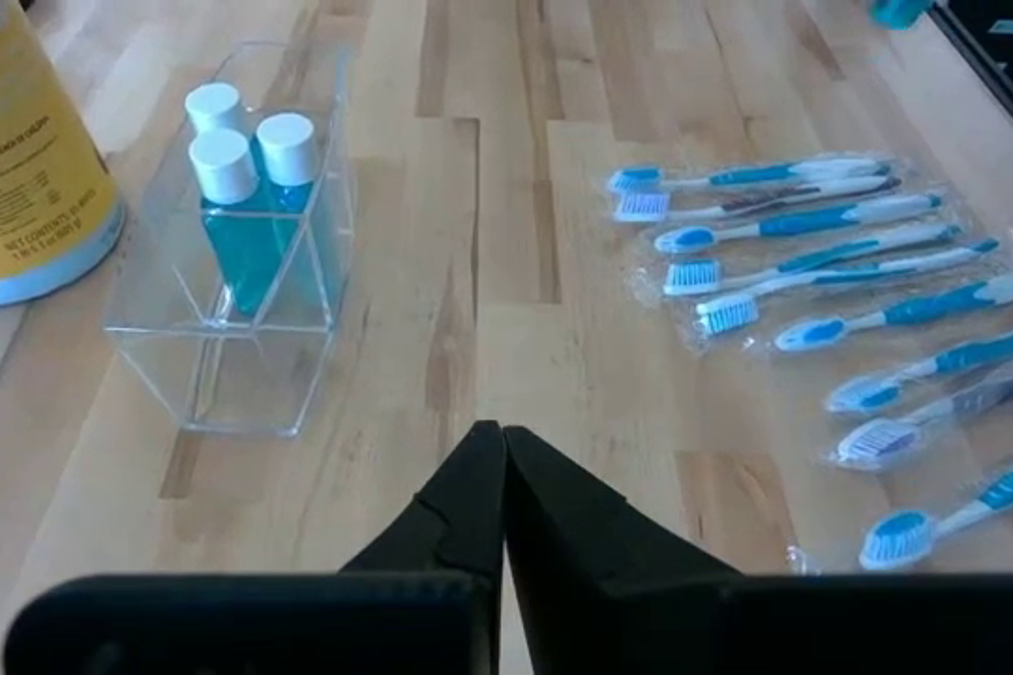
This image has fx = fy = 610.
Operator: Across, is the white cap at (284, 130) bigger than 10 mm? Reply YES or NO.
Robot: YES
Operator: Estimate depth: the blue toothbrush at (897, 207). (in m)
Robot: 0.347 m or so.
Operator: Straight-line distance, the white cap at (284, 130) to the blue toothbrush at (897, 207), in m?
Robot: It's about 0.342 m.
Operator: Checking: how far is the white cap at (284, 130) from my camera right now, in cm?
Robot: Roughly 24.1 cm.
